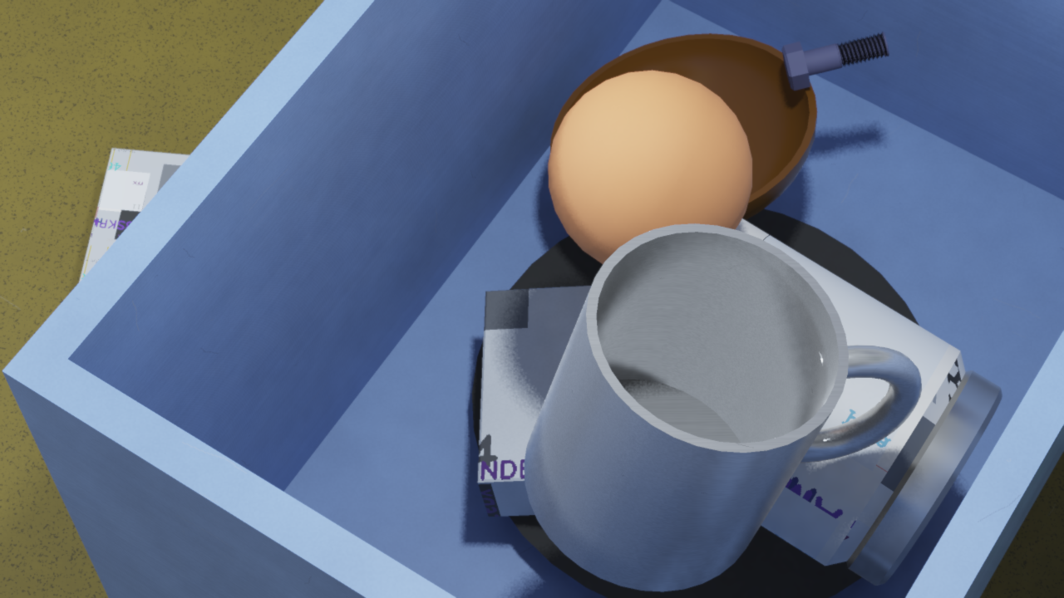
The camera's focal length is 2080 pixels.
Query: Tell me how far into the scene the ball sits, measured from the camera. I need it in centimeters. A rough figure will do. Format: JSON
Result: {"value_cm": 65}
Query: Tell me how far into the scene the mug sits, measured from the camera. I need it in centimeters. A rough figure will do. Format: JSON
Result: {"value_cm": 68}
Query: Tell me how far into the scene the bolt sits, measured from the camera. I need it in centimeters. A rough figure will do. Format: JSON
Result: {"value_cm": 80}
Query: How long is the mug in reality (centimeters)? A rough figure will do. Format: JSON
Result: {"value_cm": 12}
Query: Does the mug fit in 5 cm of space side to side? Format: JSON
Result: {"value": false}
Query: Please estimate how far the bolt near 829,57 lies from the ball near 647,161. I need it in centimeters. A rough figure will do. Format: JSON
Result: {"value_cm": 17}
